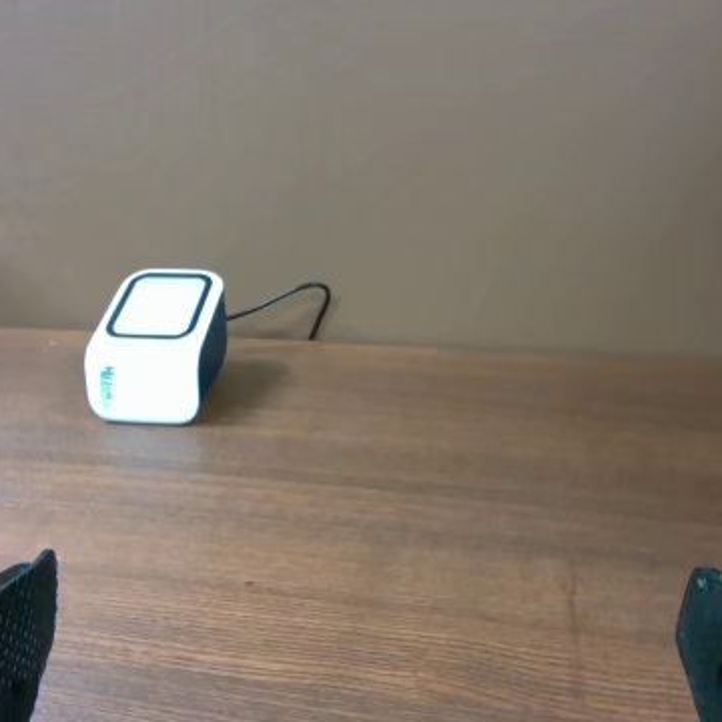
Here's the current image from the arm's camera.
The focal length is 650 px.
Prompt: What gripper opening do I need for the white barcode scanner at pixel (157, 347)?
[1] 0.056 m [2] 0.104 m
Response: 2

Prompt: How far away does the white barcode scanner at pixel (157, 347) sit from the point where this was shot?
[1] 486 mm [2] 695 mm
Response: 1

